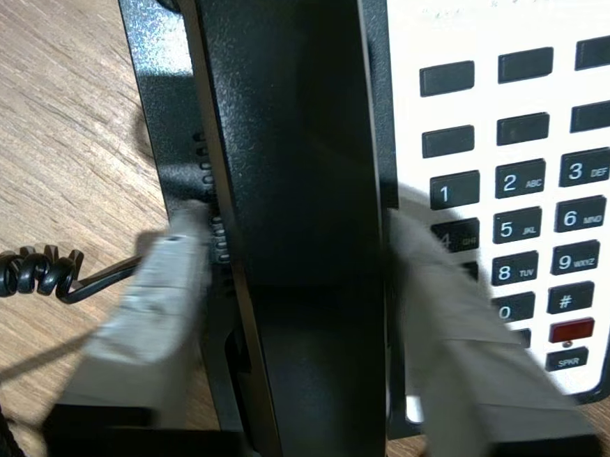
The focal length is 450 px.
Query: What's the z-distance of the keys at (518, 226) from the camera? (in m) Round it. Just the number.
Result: 0.15
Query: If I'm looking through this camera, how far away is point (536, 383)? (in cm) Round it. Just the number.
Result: 9
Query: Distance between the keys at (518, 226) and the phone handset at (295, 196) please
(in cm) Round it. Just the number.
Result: 8
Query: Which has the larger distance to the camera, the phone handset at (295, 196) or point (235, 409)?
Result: point (235, 409)
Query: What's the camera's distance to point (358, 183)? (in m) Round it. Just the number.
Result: 0.11
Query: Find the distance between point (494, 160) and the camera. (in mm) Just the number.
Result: 146
